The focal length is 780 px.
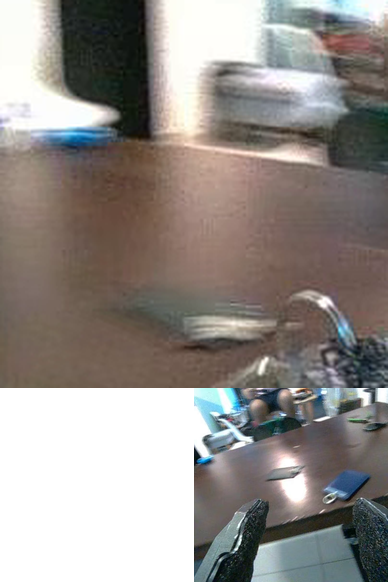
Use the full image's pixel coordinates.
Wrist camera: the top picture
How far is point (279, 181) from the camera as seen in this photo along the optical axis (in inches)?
37.59

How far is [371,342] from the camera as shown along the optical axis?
0.318 ft

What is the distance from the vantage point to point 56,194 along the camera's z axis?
3.030ft

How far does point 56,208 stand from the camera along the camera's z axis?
2.892ft

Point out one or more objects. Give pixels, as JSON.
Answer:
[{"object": "small metal ring", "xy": [319, 315]}]

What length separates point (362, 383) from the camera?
0.089 metres

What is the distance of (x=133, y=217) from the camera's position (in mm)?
846

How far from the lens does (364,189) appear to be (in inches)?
35.91

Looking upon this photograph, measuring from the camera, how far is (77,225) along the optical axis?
0.836m
